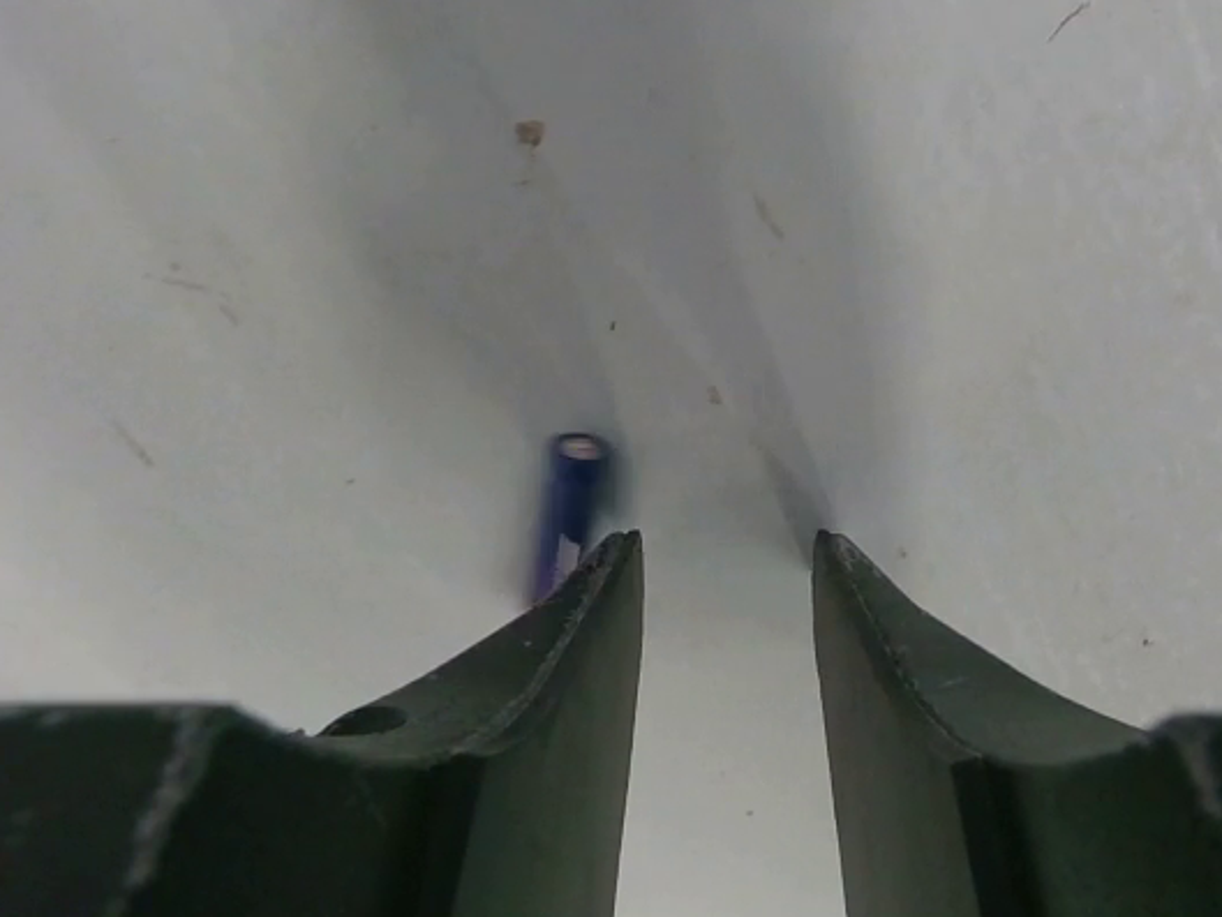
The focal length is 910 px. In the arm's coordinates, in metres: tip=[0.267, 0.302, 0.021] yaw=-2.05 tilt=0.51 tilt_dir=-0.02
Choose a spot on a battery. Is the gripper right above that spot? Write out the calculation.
Battery: at (578, 460)
Where the gripper would land: (735, 544)
Gap right in the picture ≈ -0.027 m
Gap up in the picture ≈ 0.014 m
Picture right, in the arm's axes = (cos(yaw), sin(yaw)) = (cos(-2.05), sin(-2.05)) = (-0.461, -0.887)
Picture up, in the arm's axes = (-sin(yaw), cos(yaw)) = (0.887, -0.461)
Move = gap right × picture right + gap up × picture up = -0.027 × (-0.461, -0.887) + 0.014 × (0.887, -0.461) = (0.025, 0.017) m
Target = tip + move = (0.267, 0.302) + (0.025, 0.017) = (0.292, 0.319) m
Distance to move = √(0.025² + 0.017²) = 0.030 m
Lined up (within 0.02 m)? 0.030 ≥ 0.02, so no
